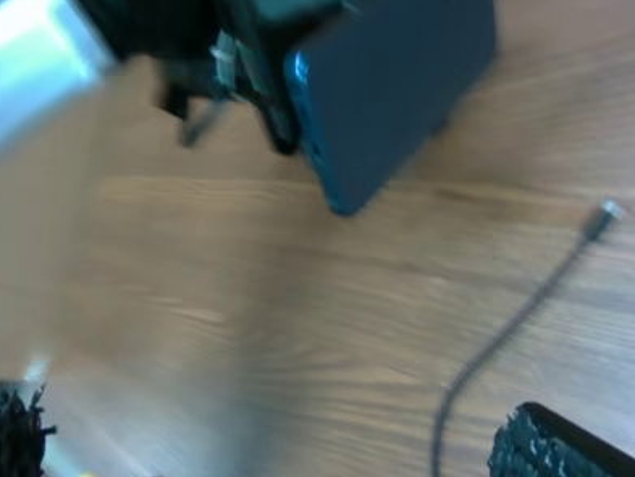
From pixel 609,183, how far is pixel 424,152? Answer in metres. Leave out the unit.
0.154
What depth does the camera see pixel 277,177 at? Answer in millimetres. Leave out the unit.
599
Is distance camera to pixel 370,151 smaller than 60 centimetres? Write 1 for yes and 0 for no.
1
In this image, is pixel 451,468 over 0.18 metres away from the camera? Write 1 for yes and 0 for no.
1
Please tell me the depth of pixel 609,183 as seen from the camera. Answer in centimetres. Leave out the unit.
37.1
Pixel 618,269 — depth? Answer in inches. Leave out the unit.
14.0
